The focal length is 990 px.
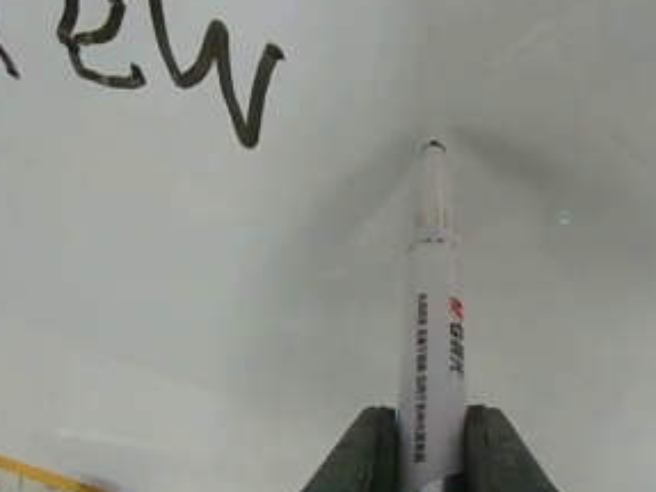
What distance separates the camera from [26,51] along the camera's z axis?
21.2cm

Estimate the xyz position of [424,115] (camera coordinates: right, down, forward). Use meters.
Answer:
(0.019, -0.025, 0.189)

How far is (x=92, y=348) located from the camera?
269mm

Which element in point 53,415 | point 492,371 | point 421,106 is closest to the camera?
point 421,106

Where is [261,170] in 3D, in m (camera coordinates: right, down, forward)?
(-0.013, -0.016, 0.211)

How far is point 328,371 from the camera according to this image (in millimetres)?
245

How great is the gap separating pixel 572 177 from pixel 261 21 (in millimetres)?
65

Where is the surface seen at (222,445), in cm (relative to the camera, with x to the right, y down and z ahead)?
(-2.9, 5.6, 27.7)

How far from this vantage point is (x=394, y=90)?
188 millimetres

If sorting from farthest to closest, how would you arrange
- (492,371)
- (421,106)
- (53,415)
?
1. (53,415)
2. (492,371)
3. (421,106)

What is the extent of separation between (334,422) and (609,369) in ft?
0.249

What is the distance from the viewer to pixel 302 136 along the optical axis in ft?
0.662

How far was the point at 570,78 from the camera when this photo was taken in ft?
0.570

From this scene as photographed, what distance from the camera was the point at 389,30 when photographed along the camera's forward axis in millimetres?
181

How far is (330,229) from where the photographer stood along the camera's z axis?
0.215m

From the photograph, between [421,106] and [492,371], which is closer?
[421,106]

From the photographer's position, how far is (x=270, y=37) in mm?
190

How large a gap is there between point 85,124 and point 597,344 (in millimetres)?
120

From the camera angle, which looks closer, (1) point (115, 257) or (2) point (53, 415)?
(1) point (115, 257)

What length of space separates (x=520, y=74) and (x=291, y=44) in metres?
0.044

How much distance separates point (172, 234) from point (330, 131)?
2.08 inches

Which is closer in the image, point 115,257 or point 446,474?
point 446,474
